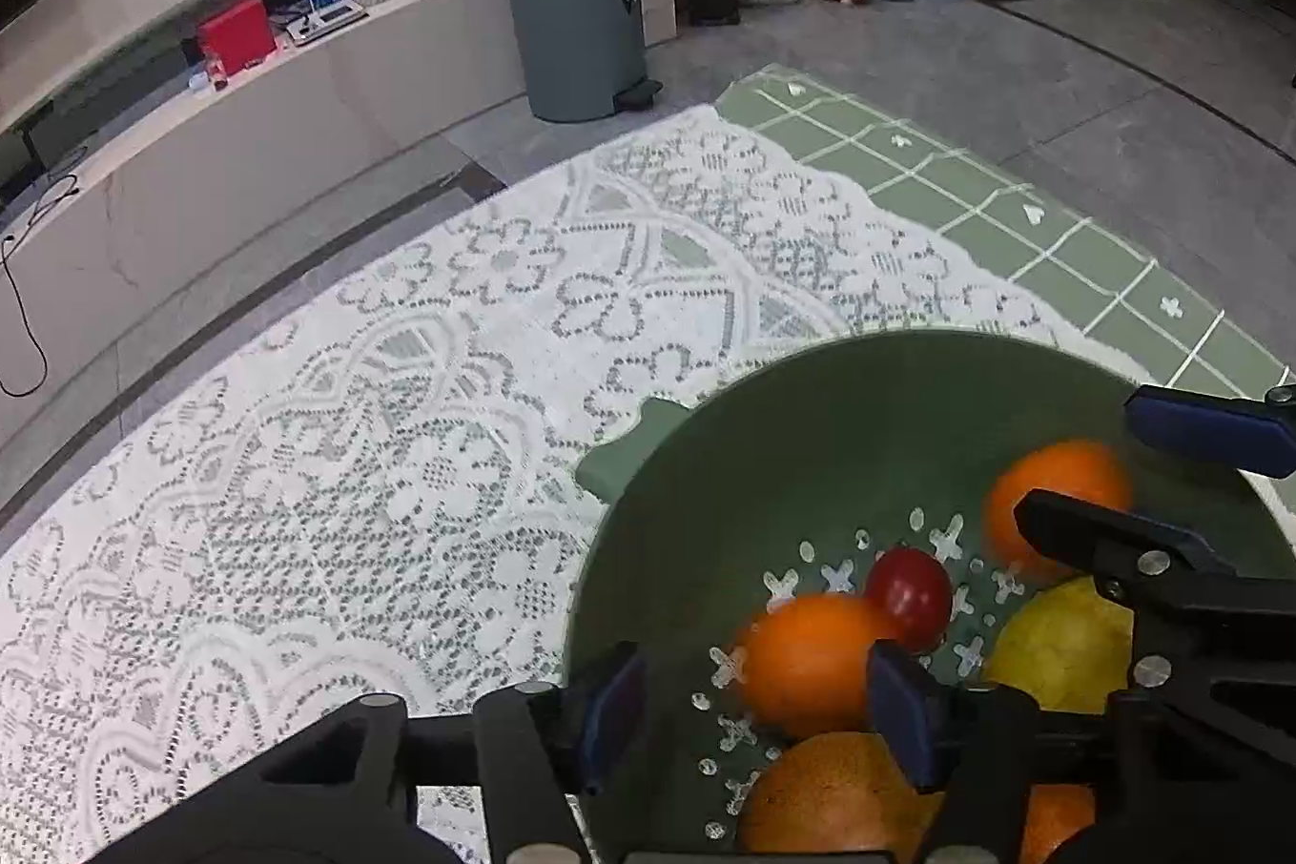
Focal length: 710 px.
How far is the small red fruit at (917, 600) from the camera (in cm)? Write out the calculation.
Real span ≈ 3.2 cm
Endpoints: (884, 554), (943, 635)
Apparent span = sqrt((943 - 884)^2 + (635 - 554)^2) = 100 px
Depth = focal length * real span / apparent span = 710 * 3.2 / 100 = 22.7 cm
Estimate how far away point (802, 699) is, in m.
0.190
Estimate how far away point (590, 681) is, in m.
0.119
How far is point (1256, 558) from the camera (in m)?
0.170
